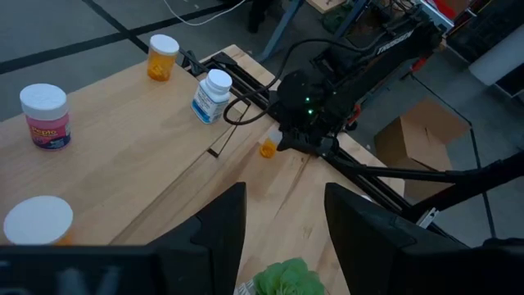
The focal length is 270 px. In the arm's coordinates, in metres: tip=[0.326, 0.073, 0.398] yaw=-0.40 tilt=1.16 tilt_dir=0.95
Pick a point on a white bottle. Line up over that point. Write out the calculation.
White bottle: at (211, 95)
Going straight down, the gripper lands: below the picture
Offset right in the picture: about -0.015 m
Offset up in the picture: about 0.285 m
Picture right, in the arm's axes = (cos(yaw), sin(yaw)) = (cos(-0.40), sin(-0.40)) = (0.921, -0.389)
Picture up, in the arm's axes = (-sin(yaw), cos(yaw)) = (0.389, 0.921)
Move = offset right * picture right + offset up * picture up = -0.015 * (0.921, -0.389) + 0.285 * (0.389, 0.921) = (0.097, 0.268) m
Goal = tip + move = (0.326, 0.073) + (0.097, 0.268) = (0.423, 0.341) m
Length of the move = sqrt(0.097^2 + 0.268^2) = 0.285 m
Lined up before moving (within 0.02 m)? 0.285 >= 0.02, so no
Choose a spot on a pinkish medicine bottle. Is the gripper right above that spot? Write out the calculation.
Pinkish medicine bottle: at (42, 97)
Going straight down, the gripper lands: below the picture
Offset right in the picture: about -0.185 m
Offset up in the picture: about 0.165 m
Picture right, in the arm's axes = (cos(yaw), sin(yaw)) = (cos(-0.40), sin(-0.40)) = (0.921, -0.389)
Picture up, in the arm's axes = (-sin(yaw), cos(yaw)) = (0.389, 0.921)
Move = offset right * picture right + offset up * picture up = -0.185 * (0.921, -0.389) + 0.165 * (0.389, 0.921) = (-0.106, 0.224) m
Goal = tip + move = (0.326, 0.073) + (-0.106, 0.224) = (0.220, 0.297) m
Length of the move = sqrt((-0.106)^2 + 0.224^2) = 0.248 m
Lined up (within 0.02 m)? 0.248 >= 0.02, so no
